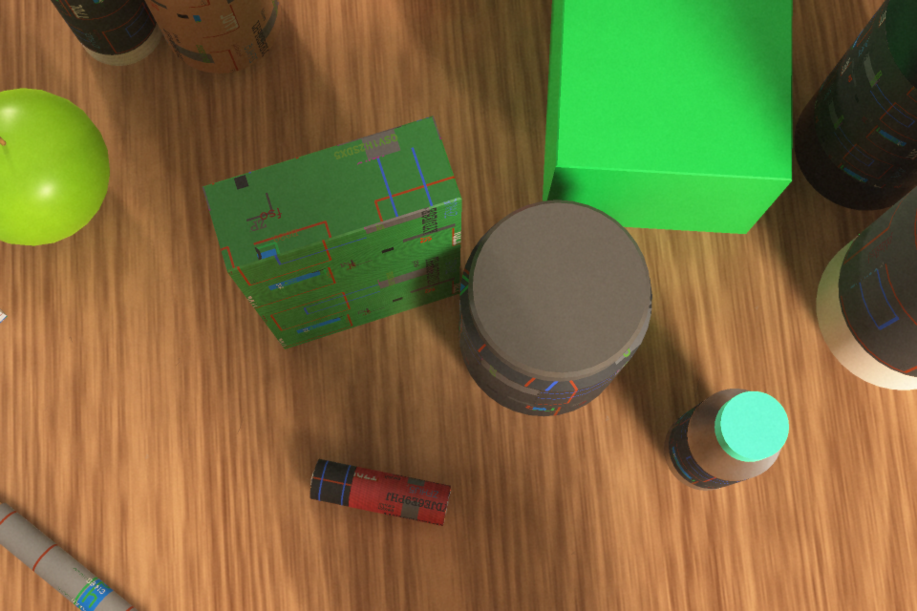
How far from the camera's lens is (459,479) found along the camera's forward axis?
0.655m

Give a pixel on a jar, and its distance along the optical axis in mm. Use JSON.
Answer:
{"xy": [552, 306], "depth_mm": 555}

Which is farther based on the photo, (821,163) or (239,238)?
(821,163)

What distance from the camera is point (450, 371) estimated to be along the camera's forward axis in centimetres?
66.7

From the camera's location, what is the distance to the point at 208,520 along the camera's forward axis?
65.0 centimetres

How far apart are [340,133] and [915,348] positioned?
32.2 centimetres

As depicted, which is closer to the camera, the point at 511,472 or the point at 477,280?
the point at 477,280

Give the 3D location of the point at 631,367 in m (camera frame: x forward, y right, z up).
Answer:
(0.668, 0.093, -0.033)

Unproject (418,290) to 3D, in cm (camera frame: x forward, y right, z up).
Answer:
(63.7, -2.0, 0.8)

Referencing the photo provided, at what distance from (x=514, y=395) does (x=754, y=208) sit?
0.158 meters

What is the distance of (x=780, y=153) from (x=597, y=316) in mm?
126

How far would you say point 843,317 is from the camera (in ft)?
2.078

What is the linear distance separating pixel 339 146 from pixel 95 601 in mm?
277

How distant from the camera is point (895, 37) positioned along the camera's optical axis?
1.765 ft

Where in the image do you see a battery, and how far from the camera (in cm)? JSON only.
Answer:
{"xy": [379, 492], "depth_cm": 63.3}

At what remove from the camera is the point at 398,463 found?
25.85 inches

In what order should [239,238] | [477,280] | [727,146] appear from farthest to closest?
[727,146] > [477,280] > [239,238]

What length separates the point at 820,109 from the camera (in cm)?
64.6

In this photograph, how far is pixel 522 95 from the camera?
70.0 cm
